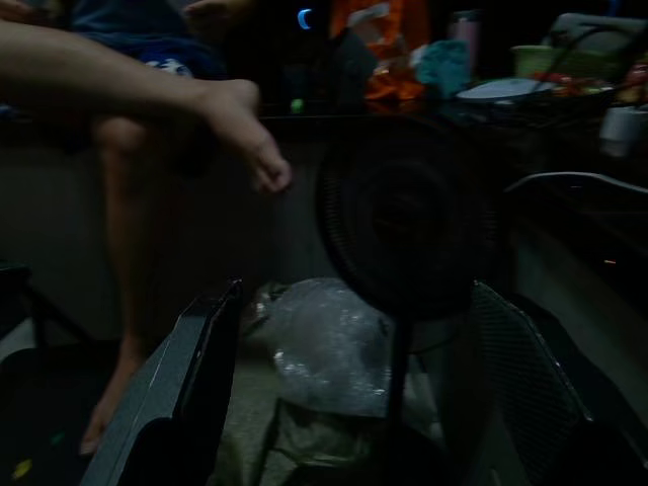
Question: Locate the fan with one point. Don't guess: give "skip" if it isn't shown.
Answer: (405, 218)

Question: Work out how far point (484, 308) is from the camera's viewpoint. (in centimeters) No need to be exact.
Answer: 10cm.

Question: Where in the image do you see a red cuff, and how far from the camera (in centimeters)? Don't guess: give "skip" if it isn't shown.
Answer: skip

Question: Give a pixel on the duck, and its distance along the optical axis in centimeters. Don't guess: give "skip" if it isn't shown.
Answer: skip

